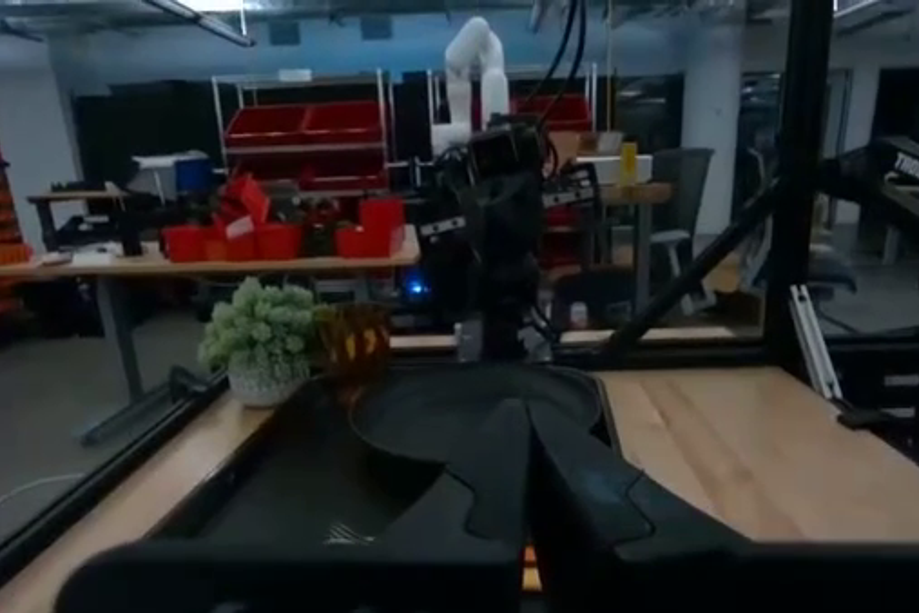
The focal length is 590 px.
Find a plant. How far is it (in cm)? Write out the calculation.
Position in the image: (260, 329)
Endpoints: (212, 318), (312, 338)
Size in pixels = √((312 − 212)² + (338 − 318)²) = 102 px
True size ≈ 11.3 cm
Distance from the camera = focal length × true size ÷ size in pixels = 590 × 11.3 ÷ 102 = 65.4 cm
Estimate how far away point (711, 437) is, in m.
0.569
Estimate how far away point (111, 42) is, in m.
4.019
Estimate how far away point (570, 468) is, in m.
0.078
